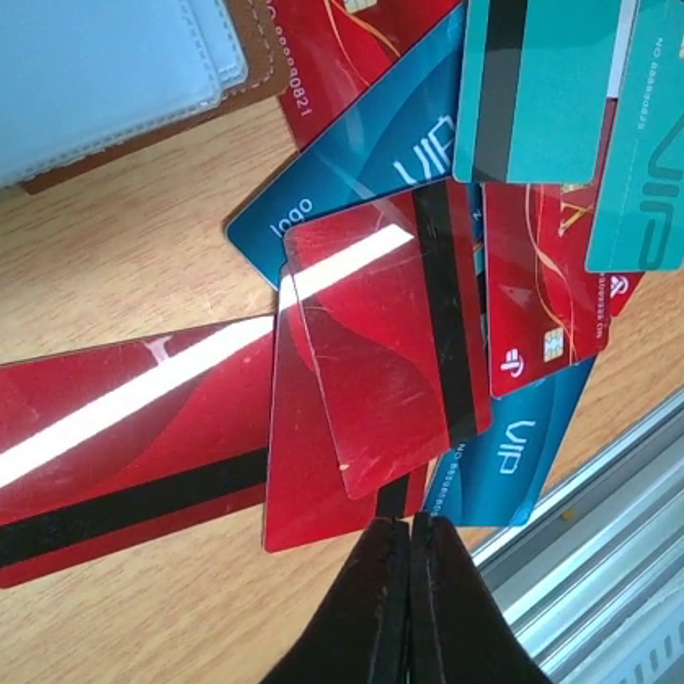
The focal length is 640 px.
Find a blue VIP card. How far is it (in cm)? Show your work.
Location: (389, 142)
Edge pixels: (339, 118), (404, 187)
Size in the image = sqrt((404 - 339)**2 + (187 - 118)**2) = 95 px
Real size ~ 2.5 cm
Depth = focal length * real size / size in the image = 640 * 2.5 / 95 = 16.8 cm
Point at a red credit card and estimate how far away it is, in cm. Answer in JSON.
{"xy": [100, 451], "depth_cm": 14.7}
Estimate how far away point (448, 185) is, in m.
0.17
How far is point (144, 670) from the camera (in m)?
0.17
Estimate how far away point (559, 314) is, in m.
0.21
